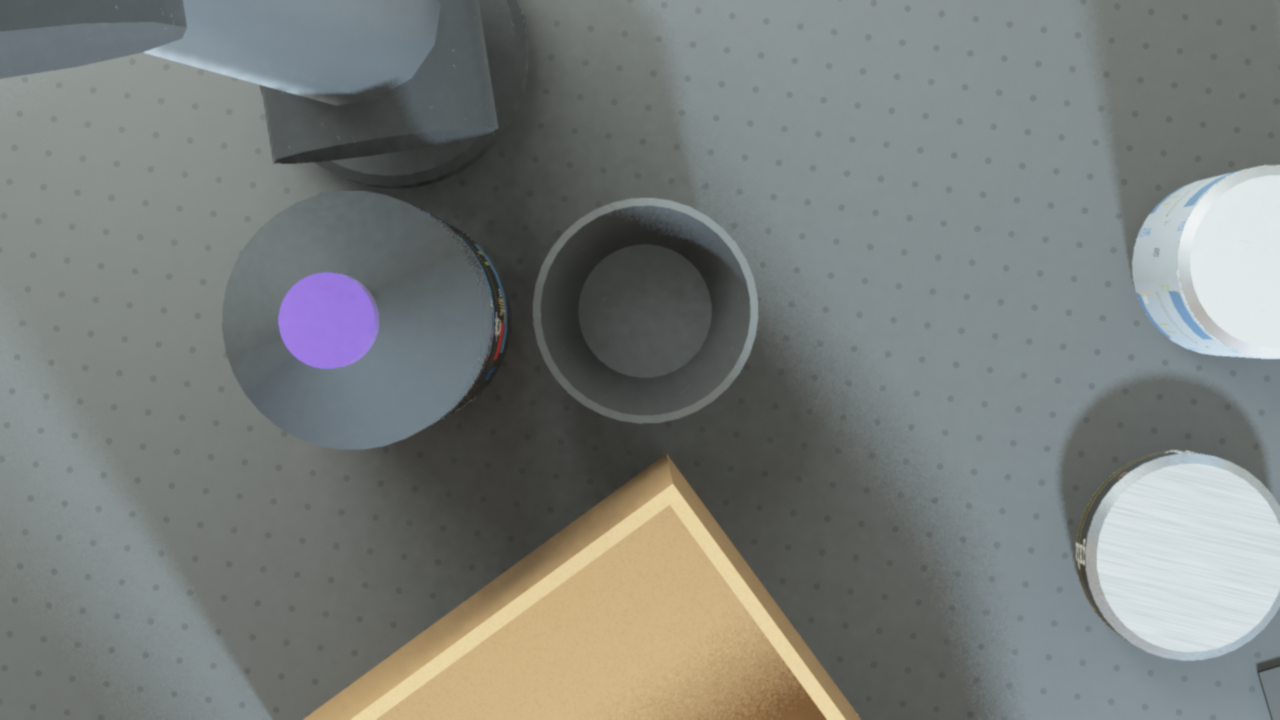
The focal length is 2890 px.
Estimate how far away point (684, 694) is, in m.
1.210
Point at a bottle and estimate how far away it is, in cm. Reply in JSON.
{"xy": [363, 320], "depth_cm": 89.9}
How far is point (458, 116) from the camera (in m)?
1.047
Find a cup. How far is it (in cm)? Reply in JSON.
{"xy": [645, 310], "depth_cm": 120.6}
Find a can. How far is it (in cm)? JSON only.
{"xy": [1181, 554], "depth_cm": 117.7}
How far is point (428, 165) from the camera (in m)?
1.174
